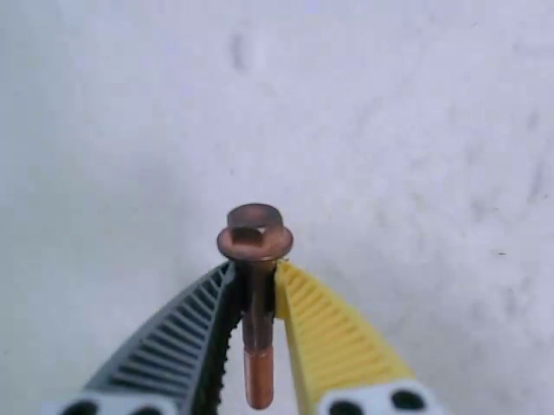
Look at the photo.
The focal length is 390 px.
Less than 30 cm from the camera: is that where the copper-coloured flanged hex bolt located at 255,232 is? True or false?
true

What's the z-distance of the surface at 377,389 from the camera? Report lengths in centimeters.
7.7 cm

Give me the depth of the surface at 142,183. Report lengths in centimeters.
18.5 cm

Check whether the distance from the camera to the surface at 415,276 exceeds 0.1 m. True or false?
true

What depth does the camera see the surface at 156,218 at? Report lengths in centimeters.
18.7 cm

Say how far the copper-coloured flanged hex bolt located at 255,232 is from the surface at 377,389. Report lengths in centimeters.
4.8 cm

